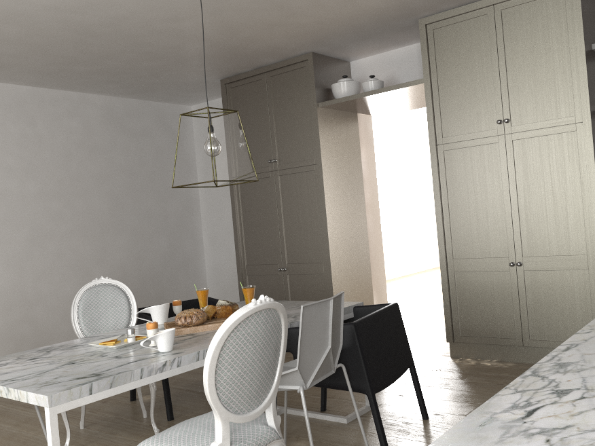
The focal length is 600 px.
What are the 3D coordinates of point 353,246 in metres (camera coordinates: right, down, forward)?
(0.47, 0.20, 5.03)

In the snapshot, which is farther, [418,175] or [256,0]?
[418,175]

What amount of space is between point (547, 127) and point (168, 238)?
3837 mm

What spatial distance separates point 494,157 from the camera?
3.91m

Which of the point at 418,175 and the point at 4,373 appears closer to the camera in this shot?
the point at 4,373

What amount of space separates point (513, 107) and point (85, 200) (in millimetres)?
3707

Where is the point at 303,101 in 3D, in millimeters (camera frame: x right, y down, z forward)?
(47, -986, 4881)

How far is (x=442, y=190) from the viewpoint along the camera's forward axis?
415 cm

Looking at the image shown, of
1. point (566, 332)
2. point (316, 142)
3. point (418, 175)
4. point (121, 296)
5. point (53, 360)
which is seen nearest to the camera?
point (53, 360)

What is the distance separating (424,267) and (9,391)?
8.85m

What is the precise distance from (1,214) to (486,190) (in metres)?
3.73

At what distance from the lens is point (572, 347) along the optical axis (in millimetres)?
1300

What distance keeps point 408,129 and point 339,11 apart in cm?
652

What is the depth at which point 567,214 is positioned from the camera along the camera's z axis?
3.64 meters

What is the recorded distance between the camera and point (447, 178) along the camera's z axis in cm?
413

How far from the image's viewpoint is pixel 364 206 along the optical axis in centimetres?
520

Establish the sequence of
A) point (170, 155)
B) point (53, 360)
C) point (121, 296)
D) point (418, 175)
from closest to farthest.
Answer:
point (53, 360), point (121, 296), point (170, 155), point (418, 175)

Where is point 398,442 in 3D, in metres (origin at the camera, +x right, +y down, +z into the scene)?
(0.46, 1.00, 2.75)

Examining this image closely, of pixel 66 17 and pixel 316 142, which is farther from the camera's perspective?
pixel 316 142

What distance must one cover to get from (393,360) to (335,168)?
2345 millimetres

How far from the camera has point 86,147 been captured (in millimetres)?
5491

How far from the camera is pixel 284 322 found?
6.59 ft

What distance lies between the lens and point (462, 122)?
4036 millimetres
